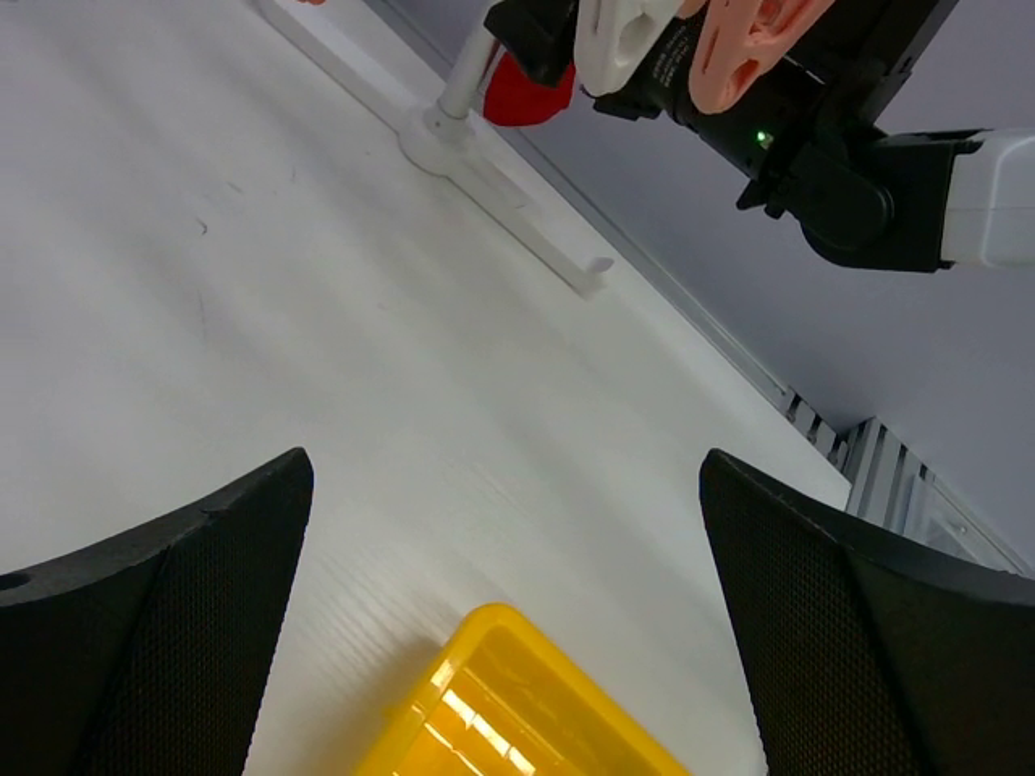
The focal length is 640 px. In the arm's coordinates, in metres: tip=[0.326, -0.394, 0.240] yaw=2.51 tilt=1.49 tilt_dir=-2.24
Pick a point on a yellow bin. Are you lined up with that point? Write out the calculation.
Yellow bin: pixel (502, 704)
Where the gripper would land if it went straight down: (315, 654)
Error right in the picture: about 0.101 m
Error up in the picture: about -0.016 m
Picture right, in the arm's axes = (cos(yaw), sin(yaw)) = (cos(2.51), sin(2.51)) = (-0.807, 0.590)
Picture up, in the arm's axes = (-sin(yaw), cos(yaw)) = (-0.590, -0.807)
Move = error right * picture right + error up * picture up = 0.101 * (-0.807, 0.590) + (-0.016) * (-0.590, -0.807) = (-0.072, 0.073) m
Goal = tip + move = (0.326, -0.394) + (-0.072, 0.073) = (0.254, -0.321) m
Length of the move = sqrt((-0.072)^2 + 0.073^2) = 0.103 m
Lined up (within 0.02 m)? 0.103 >= 0.02, so no
